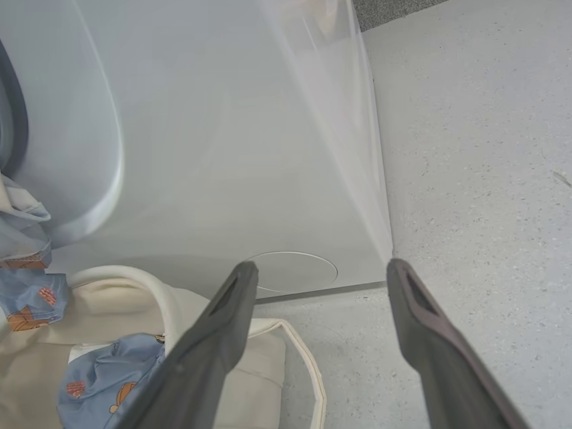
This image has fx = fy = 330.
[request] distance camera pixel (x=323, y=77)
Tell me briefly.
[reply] In this image, the depth of pixel (x=323, y=77) is roughly 227 millimeters.
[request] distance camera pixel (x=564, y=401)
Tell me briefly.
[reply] In this image, the depth of pixel (x=564, y=401) is roughly 258 millimeters.
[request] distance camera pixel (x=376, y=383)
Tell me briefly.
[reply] In this image, the depth of pixel (x=376, y=383) is roughly 344 millimeters.
